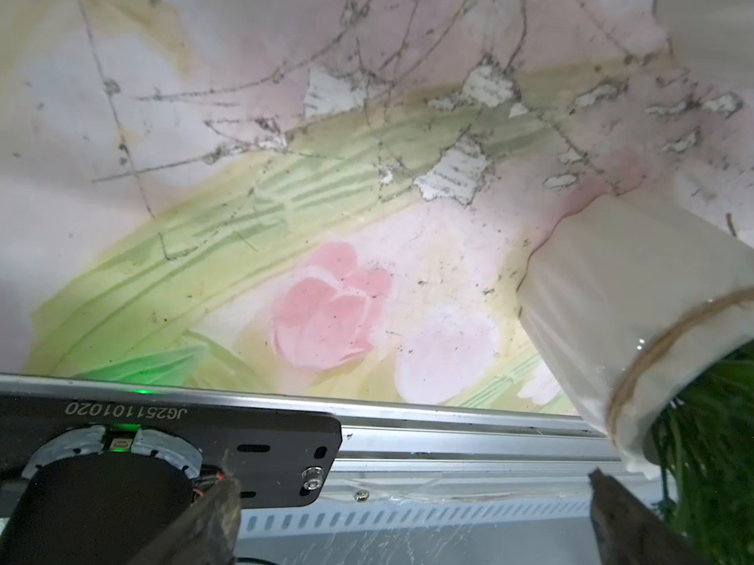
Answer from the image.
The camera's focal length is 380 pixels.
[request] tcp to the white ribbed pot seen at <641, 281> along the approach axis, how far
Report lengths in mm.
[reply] 58
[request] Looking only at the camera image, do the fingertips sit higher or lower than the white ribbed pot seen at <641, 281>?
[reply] Lower
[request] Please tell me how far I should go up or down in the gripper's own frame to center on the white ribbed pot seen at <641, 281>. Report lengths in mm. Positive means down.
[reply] -30
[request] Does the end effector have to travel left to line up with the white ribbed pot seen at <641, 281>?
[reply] No
